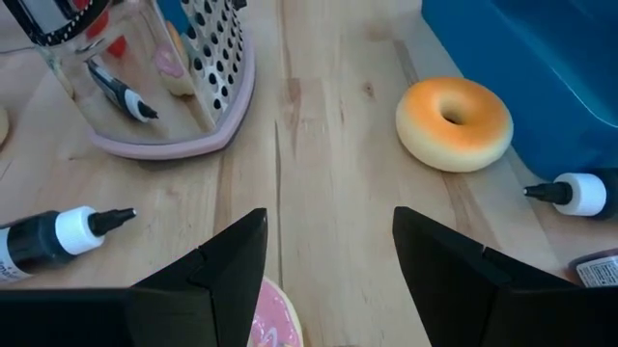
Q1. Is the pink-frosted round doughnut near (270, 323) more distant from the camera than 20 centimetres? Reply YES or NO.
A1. NO

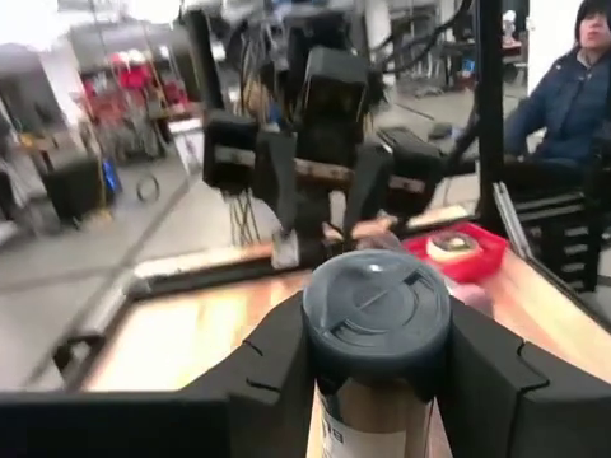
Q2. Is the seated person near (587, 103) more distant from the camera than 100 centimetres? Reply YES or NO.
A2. YES

